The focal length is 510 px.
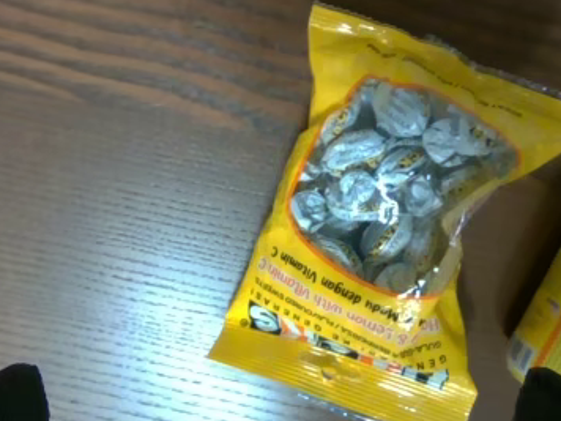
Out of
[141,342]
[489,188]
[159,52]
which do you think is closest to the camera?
[489,188]

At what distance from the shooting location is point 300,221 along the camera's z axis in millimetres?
207

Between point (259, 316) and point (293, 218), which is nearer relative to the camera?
point (293, 218)

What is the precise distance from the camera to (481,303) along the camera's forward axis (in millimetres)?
250

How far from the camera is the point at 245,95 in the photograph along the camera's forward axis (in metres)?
0.227

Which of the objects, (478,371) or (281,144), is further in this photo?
(478,371)

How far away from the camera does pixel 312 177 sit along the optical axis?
0.207 m

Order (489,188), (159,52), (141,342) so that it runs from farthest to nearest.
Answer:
(141,342), (159,52), (489,188)

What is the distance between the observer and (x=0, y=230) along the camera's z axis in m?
0.239

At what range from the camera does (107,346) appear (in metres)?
0.252

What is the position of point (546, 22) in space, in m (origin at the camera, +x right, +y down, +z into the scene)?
(0.115, -0.081, 0.222)

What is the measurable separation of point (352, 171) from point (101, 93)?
116 mm

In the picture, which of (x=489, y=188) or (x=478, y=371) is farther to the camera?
(x=478, y=371)

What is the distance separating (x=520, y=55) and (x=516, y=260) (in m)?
0.095

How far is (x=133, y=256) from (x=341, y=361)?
4.26 inches

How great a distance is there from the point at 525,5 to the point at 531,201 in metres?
0.087

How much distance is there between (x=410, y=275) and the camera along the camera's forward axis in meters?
0.194

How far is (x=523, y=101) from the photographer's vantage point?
0.185 metres

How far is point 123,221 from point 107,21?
0.089m

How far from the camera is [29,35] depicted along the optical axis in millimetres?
220

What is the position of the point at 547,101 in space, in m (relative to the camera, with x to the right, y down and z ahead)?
(0.096, -0.039, 0.185)

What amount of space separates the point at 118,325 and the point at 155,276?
32mm

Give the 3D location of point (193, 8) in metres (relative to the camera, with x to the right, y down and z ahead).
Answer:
(-0.038, -0.086, 0.218)
